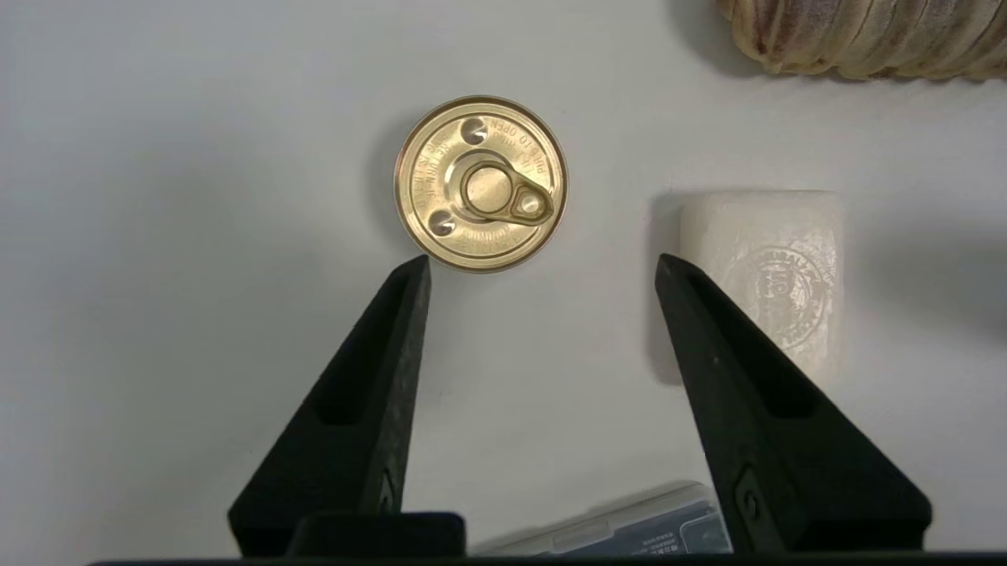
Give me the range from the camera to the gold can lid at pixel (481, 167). Roughly 19.3 cm.
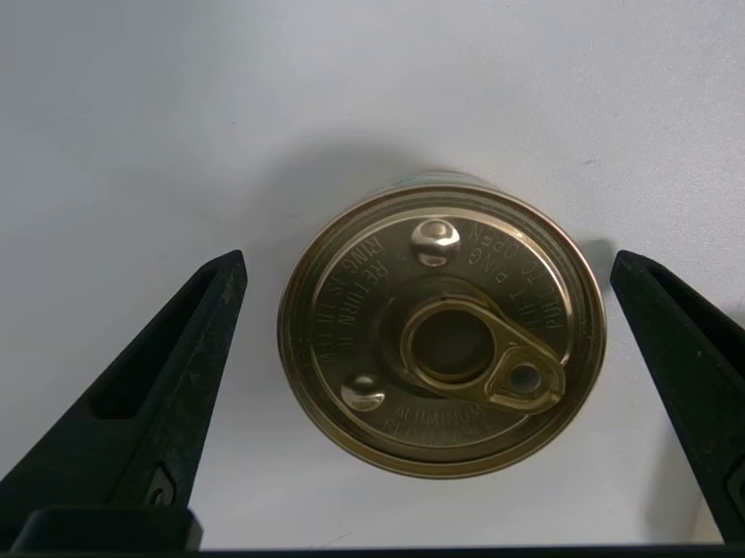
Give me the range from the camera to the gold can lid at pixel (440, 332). Roughly 10.5 cm.
